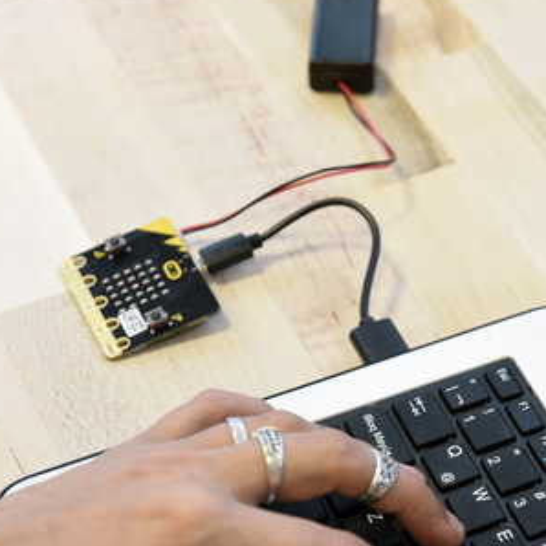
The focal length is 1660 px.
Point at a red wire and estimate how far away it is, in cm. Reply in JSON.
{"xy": [321, 173], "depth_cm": 61.2}
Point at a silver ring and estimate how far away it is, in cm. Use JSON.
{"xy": [272, 458], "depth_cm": 46.6}
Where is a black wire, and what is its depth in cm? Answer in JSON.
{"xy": [306, 176], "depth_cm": 61.0}
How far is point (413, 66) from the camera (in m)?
0.652
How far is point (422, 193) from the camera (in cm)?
61.5
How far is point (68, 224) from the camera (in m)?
0.582
